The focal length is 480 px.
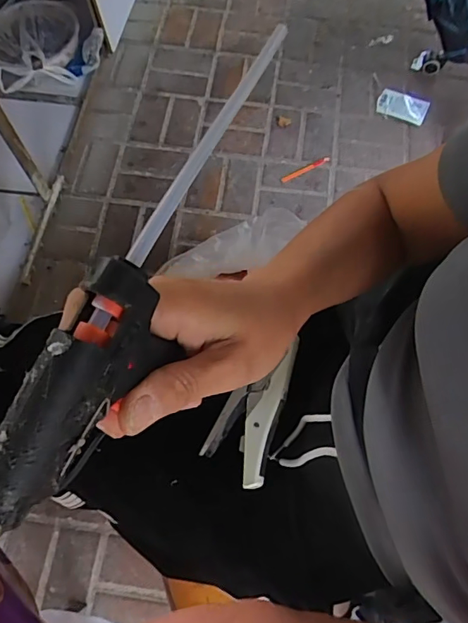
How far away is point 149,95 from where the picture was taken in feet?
4.52

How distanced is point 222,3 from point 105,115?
1.980 feet

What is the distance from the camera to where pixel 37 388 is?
0.544 ft

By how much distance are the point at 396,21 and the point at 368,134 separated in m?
0.47

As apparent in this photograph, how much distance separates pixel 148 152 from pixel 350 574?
1142 mm

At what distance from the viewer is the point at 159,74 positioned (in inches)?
55.68

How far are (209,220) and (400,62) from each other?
2.692ft

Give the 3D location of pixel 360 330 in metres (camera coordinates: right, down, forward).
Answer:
(0.127, 0.019, 0.479)

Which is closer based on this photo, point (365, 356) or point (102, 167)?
point (365, 356)

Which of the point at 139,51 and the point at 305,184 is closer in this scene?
the point at 305,184

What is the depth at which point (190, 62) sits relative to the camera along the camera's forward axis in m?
1.45

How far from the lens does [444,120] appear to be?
53.82 inches

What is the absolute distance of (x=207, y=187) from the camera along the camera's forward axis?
1.25 meters

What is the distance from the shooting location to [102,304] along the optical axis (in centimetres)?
18.2

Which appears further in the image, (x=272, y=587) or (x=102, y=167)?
(x=102, y=167)

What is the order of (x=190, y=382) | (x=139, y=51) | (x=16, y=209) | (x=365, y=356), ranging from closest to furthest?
(x=190, y=382) < (x=365, y=356) < (x=16, y=209) < (x=139, y=51)

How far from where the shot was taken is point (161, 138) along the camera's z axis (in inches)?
52.35

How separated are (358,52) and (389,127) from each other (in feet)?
0.97

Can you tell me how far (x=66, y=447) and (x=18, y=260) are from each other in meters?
0.99

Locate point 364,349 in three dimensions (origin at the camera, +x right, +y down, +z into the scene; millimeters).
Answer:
(126, 36, 464)

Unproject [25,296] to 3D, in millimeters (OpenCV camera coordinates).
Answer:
(-494, -35, 1136)

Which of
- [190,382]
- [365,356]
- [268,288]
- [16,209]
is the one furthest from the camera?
[16,209]

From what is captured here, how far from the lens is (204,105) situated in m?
1.38
